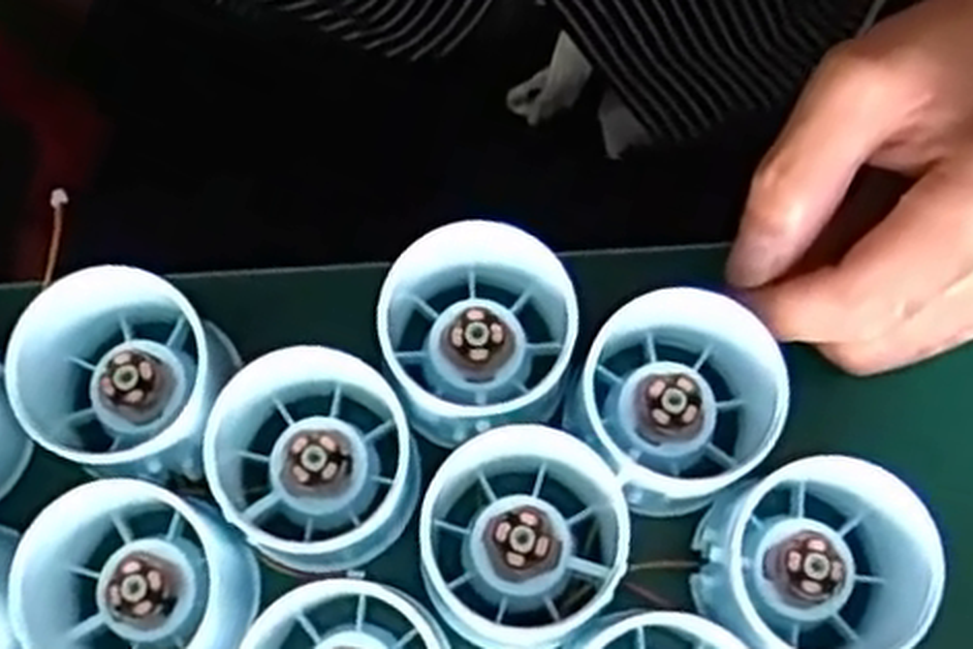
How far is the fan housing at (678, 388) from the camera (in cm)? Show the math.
Edge pixels: (600, 453), (763, 324)
True size ≈ 5.7 cm
Size in the image = √((763 - 600)² + (453 - 324)²) = 208 px
Focal length ≈ 1230 px
Distance from the camera = focal length × true size / size in the image = 1230 × 5.7 / 208 = 33.7 cm
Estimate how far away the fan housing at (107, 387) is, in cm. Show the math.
Edge pixels: (3, 366), (239, 366)
True size ≈ 6.5 cm
Size in the image = 239 - 3 = 236 px
Distance from the camera = focal length × true size / size in the image = 1230 × 6.5 / 236 = 33.9 cm
